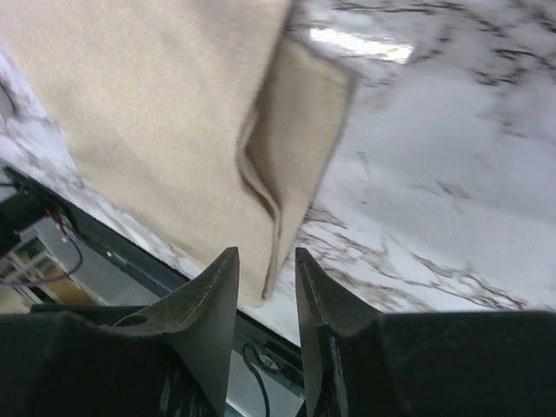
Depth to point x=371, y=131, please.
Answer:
Looks like 6.0 in.
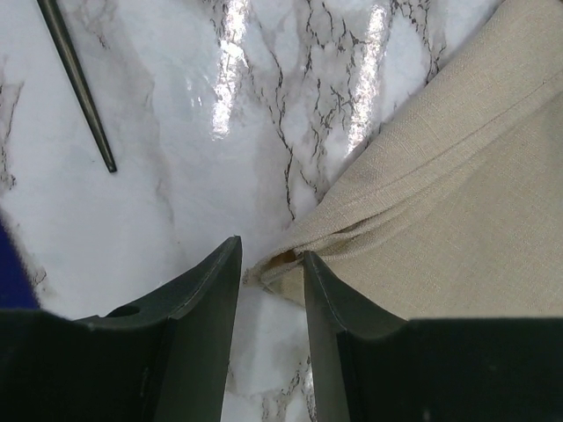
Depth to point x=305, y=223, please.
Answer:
Looks like 6.5 in.
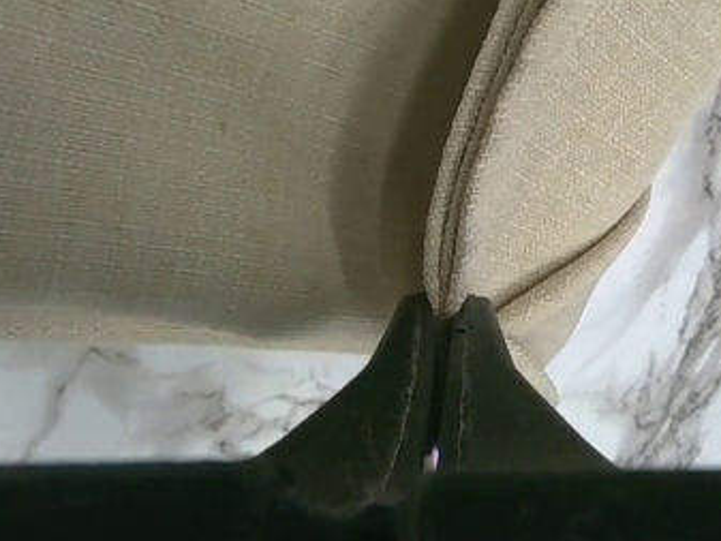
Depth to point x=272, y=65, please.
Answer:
Looks like 5.8 in.
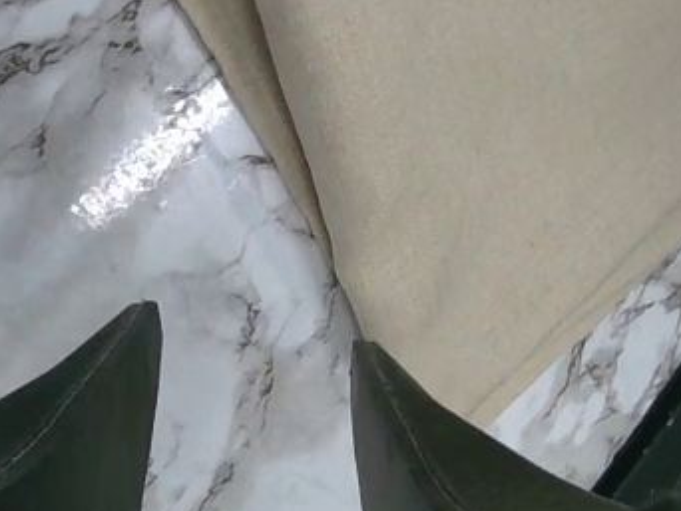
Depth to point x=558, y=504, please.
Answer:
Looks like 2.9 in.
